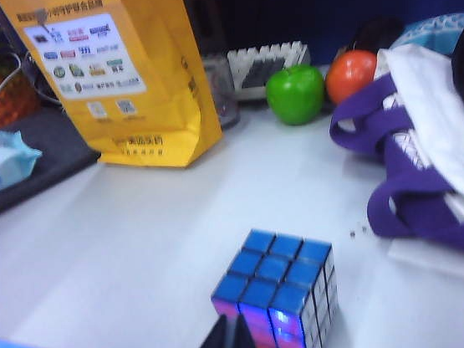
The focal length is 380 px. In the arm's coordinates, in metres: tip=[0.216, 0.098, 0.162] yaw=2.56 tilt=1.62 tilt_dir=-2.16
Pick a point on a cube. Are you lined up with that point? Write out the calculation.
Cube: pixel (277, 295)
Where the gripper would land if lowered straight down: below the picture
Error right in the picture ≈ -0.004 m
Error up in the picture ≈ 0.090 m
Picture right, in the arm's axes = (cos(yaw), sin(yaw)) = (cos(2.56), sin(2.56)) = (-0.836, 0.549)
Picture up, in the arm's axes = (-sin(yaw), cos(yaw)) = (-0.549, -0.836)
Move = error right × picture right + error up × picture up = -0.004 × (-0.836, 0.549) + 0.090 × (-0.549, -0.836) = (-0.046, -0.077) m
Goal = tip + move = (0.216, 0.098) + (-0.046, -0.077) = (0.170, 0.021) m
Length of the move = √((-0.046)² + (-0.077)²) = 0.090 m
Lined up (within 0.02 m)? 0.090 ≥ 0.02, so no
